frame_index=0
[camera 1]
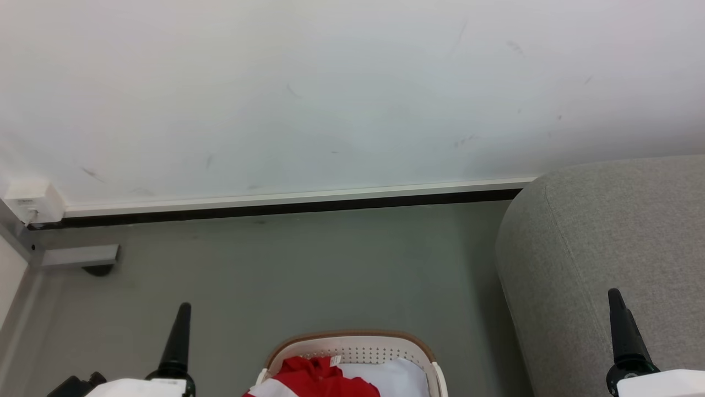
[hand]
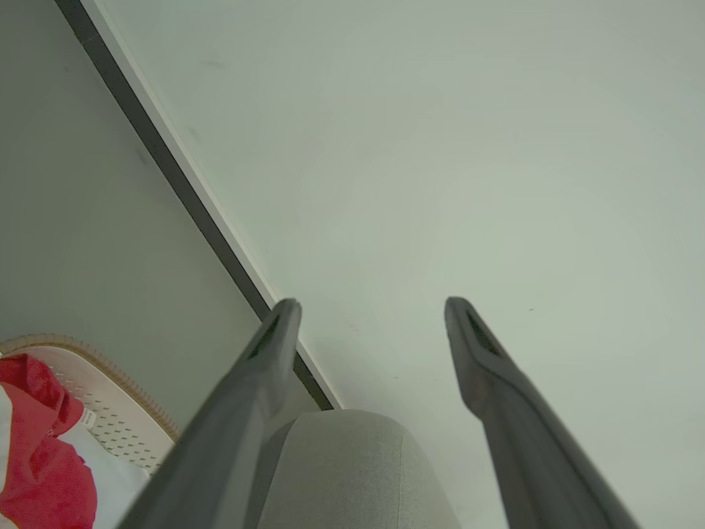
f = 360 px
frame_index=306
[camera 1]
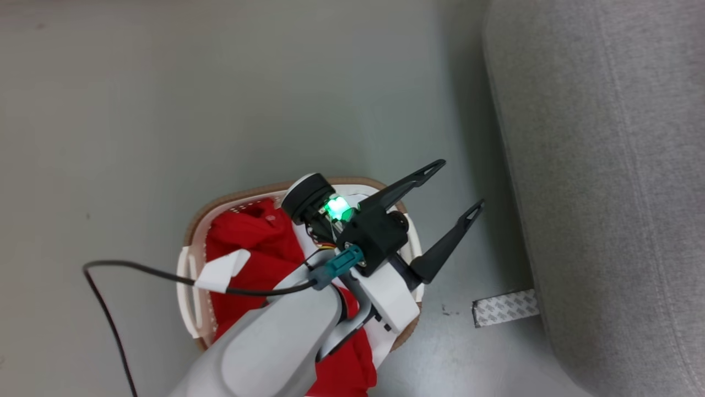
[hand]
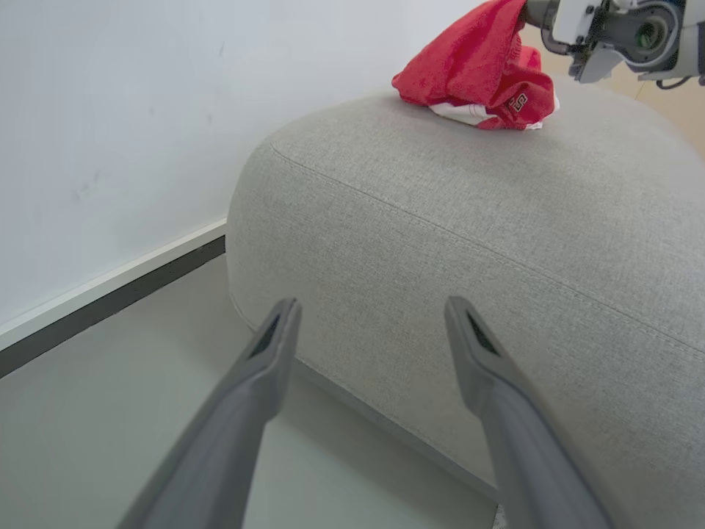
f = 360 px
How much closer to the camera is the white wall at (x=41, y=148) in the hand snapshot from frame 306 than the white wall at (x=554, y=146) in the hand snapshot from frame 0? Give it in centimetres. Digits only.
16.7

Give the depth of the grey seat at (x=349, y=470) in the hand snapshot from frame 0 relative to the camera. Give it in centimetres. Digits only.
57.1

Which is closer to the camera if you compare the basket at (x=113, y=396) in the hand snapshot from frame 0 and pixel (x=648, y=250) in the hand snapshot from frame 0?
basket at (x=113, y=396) in the hand snapshot from frame 0

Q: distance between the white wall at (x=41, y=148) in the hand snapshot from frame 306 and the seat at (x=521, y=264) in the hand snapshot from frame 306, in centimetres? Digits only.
50.6

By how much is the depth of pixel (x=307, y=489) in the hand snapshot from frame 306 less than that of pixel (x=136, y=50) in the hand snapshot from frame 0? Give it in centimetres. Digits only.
16.5

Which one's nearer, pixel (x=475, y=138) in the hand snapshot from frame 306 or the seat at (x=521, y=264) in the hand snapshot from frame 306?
seat at (x=521, y=264) in the hand snapshot from frame 306

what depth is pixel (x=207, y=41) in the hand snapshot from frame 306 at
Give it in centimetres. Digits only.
50.9

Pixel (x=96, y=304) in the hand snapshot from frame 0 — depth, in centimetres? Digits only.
51.4

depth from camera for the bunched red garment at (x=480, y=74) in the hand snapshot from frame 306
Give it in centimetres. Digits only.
33.9

